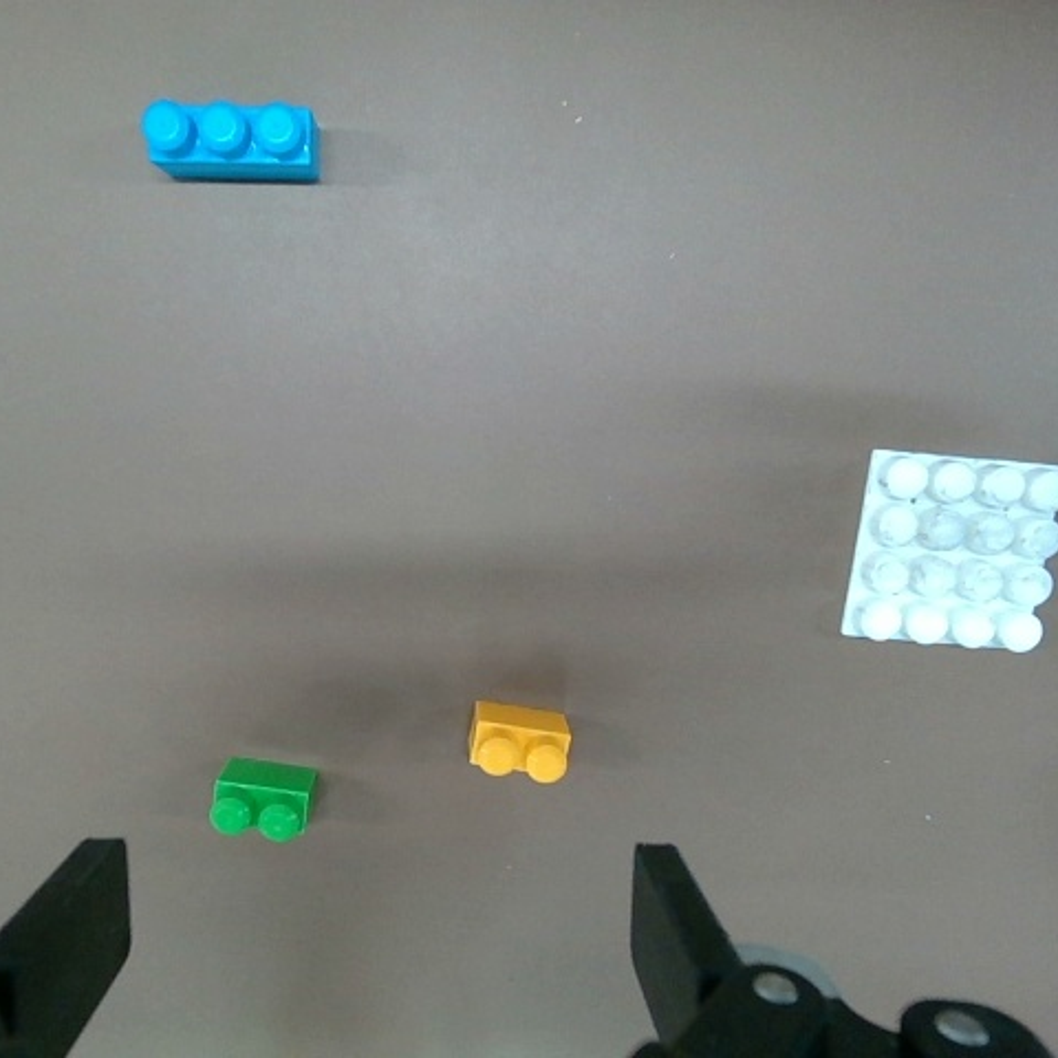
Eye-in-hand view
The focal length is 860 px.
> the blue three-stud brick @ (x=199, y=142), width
Around 4.3 cm, I'd say.
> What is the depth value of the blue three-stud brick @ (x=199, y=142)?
The blue three-stud brick @ (x=199, y=142) sits about 48.8 cm away.
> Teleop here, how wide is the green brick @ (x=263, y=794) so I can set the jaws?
That'd be about 6.4 cm.
